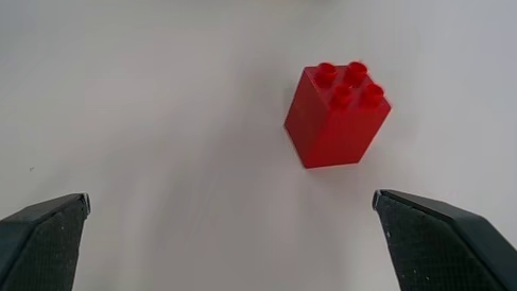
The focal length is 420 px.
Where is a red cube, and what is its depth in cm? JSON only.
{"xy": [340, 108], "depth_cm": 18.4}
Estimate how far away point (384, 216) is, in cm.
10.0
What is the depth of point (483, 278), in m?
0.065
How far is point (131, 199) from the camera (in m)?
0.185
